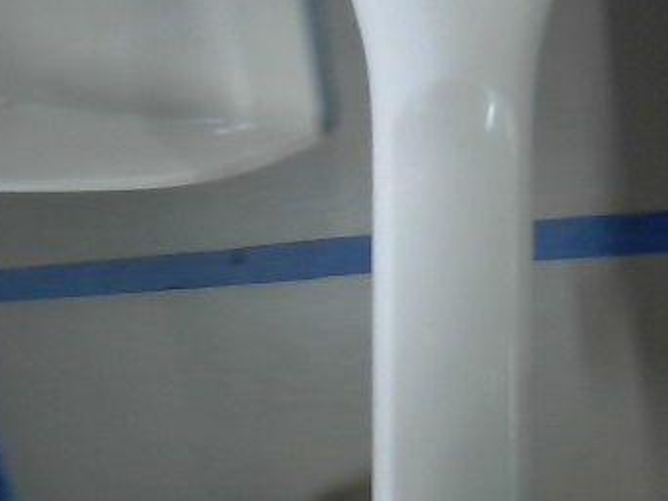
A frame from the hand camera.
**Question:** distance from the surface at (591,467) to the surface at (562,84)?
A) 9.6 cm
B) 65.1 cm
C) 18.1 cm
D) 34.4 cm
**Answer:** A) 9.6 cm

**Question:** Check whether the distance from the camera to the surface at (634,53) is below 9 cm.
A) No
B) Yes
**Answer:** A) No

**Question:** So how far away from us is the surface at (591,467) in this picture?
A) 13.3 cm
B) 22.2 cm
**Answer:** B) 22.2 cm

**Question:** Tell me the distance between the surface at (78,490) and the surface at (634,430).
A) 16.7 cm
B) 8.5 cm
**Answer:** A) 16.7 cm

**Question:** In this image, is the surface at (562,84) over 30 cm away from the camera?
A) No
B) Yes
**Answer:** A) No

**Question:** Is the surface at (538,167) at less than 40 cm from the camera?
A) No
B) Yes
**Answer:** B) Yes

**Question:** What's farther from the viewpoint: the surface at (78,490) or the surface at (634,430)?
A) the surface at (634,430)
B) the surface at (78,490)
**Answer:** B) the surface at (78,490)

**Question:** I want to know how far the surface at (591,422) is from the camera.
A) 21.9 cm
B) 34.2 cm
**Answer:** A) 21.9 cm

